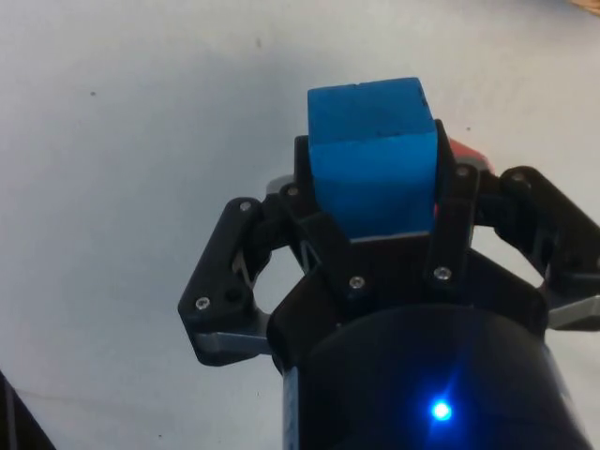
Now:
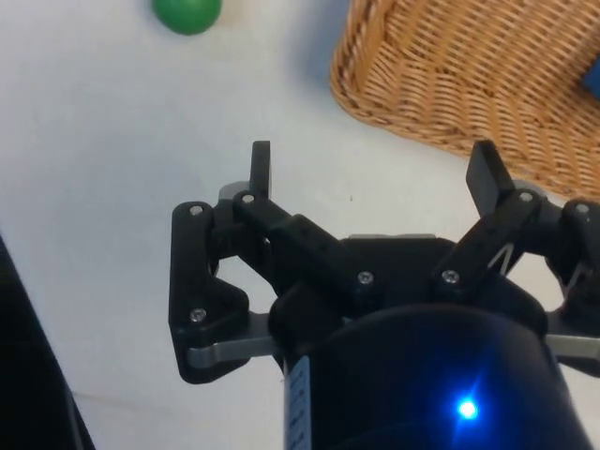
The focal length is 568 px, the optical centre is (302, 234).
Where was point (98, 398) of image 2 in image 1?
[13, 346]
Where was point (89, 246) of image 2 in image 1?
out of view
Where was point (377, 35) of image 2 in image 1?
out of view
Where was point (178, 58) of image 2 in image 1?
out of view
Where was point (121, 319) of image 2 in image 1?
[7, 239]
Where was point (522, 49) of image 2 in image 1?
out of view
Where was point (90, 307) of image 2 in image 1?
out of view
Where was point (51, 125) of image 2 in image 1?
out of view
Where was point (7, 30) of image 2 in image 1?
out of view
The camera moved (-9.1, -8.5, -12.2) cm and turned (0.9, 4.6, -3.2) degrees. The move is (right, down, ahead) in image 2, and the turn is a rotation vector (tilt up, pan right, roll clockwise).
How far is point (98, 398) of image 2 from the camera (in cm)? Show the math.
Match in image 1: (13, 346)
Lens distortion: small
Corrected for the turn = (13, 346) rotated by (-0.9, -4.6, 3.2) degrees = (-54, 342)
Parallax in x = -54 − 98 = -152 px
Pixels from centre = -54 − 302 = -356 px
Depth = (focal length × move right − pixels from centre × move ahead) / parallax = (568 × (-9.1) − (-356) × (-12.2)) / (-152) = (-5168.8 − 4343.2) / (-152) = -9512 / (-152) = 62.6 cm
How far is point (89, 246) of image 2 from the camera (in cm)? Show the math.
Match in image 1: out of view, so can't triangulate
Depth by eye ≈ 49.2 cm
